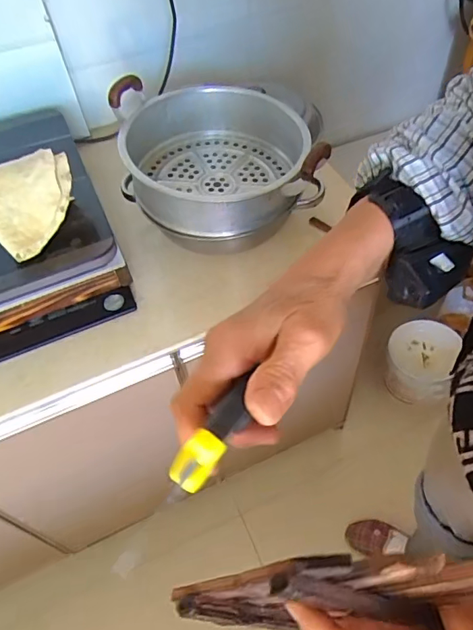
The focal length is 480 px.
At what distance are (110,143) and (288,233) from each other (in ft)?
1.626

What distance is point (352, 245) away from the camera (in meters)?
0.310

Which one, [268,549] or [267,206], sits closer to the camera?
[267,206]

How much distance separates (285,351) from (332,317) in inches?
1.54

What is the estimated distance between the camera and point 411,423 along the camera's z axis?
4.620 feet

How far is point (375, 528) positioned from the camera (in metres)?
1.265

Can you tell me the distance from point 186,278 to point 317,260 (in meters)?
0.555

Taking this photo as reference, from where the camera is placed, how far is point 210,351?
277mm

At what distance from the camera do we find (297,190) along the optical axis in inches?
27.43

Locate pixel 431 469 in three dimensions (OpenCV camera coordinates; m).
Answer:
(0.281, 0.222, 0.696)

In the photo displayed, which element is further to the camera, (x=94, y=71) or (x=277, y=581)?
(x=94, y=71)

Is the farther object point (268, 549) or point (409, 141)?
point (268, 549)

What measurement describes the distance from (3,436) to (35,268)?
250 mm

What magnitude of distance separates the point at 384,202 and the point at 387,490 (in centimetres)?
116.3

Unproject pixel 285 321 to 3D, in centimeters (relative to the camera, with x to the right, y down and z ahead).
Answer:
(2.7, 0.3, 26.9)

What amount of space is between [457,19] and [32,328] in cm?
125.7

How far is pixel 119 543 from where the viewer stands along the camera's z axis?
122.8 centimetres

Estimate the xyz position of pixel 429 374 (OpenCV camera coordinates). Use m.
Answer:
(0.530, 0.161, 1.315)

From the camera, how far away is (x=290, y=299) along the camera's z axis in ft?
0.928

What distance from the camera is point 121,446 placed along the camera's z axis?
94.3 cm

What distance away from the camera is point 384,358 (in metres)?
1.433

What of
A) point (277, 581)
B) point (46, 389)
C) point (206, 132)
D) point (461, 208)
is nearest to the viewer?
point (277, 581)

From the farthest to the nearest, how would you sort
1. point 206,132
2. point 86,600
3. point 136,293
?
point 86,600
point 206,132
point 136,293
